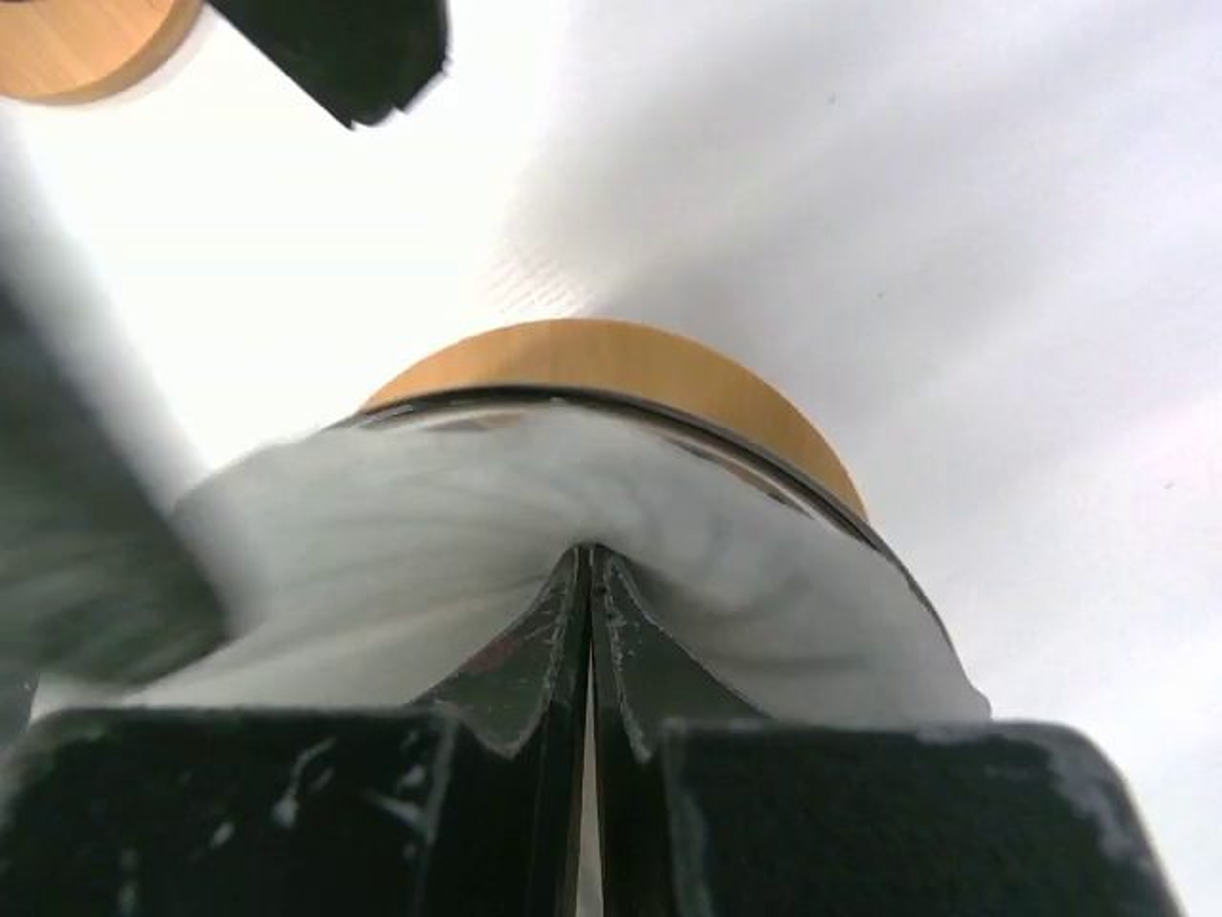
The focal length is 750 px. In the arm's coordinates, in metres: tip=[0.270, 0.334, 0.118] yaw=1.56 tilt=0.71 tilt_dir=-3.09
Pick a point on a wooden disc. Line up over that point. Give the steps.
Wooden disc: pixel (65, 48)
Going straight down, the gripper lands at: (613, 474)
Error right in the picture ≈ -0.166 m
Error up in the picture ≈ 0.131 m
Picture right, in the arm's axes = (cos(yaw), sin(yaw)) = (cos(1.56), sin(1.56)) = (0.011, 1.000)
Picture up, in the arm's axes = (-sin(yaw), cos(yaw)) = (-1.000, 0.011)
Move = error right · picture right + error up · picture up = -0.166 · (0.011, 1.000) + 0.131 · (-1.000, 0.011) = (-0.133, -0.165) m
Goal = tip + move = (0.270, 0.334) + (-0.133, -0.165) = (0.137, 0.169) m
Length of the move = √((-0.133)² + (-0.165)²) = 0.212 m
Lined up already (within 0.02 m)? 0.212 ≥ 0.02, so no
